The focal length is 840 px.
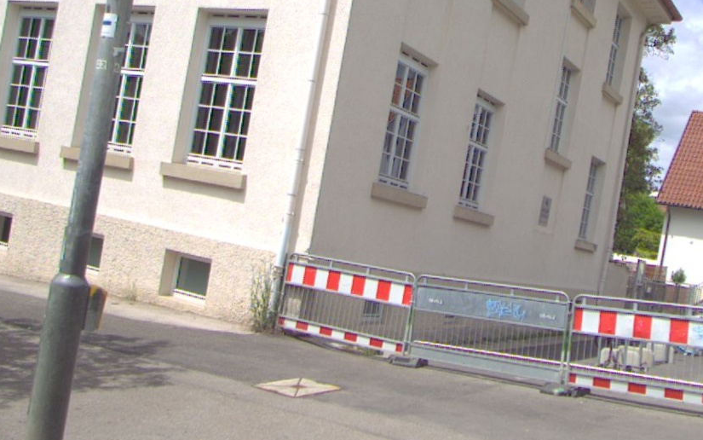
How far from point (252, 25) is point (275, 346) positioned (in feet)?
16.8

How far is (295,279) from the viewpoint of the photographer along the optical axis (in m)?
11.9

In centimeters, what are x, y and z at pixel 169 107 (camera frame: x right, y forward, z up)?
(-288, 1368, 173)

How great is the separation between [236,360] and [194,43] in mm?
6223

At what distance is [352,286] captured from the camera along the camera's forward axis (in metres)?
11.4

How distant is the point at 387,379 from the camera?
9.10 metres

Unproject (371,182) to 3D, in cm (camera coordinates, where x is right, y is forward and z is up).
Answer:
(31, 1294, 56)

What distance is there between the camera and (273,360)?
954 centimetres

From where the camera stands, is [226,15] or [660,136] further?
[660,136]

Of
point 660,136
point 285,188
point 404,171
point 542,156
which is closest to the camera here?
point 285,188

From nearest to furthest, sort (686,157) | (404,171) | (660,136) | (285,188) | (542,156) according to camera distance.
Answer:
(285,188)
(404,171)
(542,156)
(660,136)
(686,157)

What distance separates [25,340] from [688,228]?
35554 mm

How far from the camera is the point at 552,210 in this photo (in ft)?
65.0

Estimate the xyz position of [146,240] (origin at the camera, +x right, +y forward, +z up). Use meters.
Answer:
(-3.23, 13.62, -0.33)

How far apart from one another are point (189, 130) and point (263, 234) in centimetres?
239

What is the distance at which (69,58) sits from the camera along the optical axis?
1507cm

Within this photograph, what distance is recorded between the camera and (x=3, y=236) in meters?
16.6

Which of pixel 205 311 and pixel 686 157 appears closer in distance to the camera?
pixel 205 311

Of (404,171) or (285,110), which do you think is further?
(404,171)

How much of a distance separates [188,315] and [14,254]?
449 cm

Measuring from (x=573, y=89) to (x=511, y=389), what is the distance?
12206 mm

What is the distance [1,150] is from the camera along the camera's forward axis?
15839 mm

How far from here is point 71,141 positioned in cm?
1487
